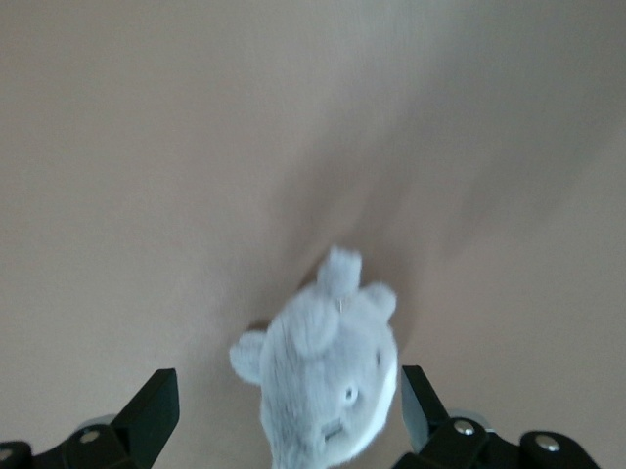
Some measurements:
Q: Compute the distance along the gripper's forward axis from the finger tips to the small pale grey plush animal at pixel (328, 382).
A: roughly 1.0 cm
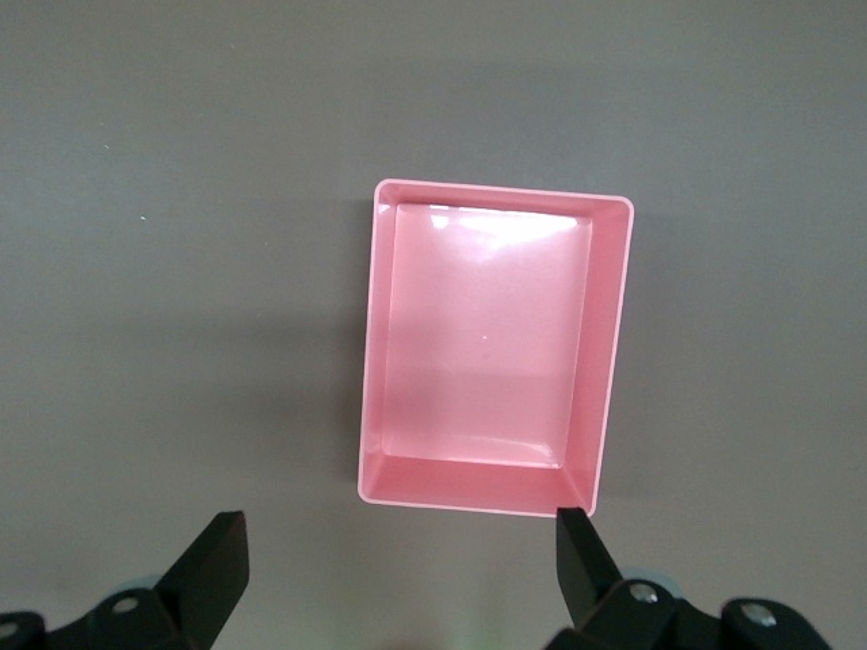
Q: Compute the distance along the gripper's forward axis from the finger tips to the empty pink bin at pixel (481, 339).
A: roughly 44.3 cm
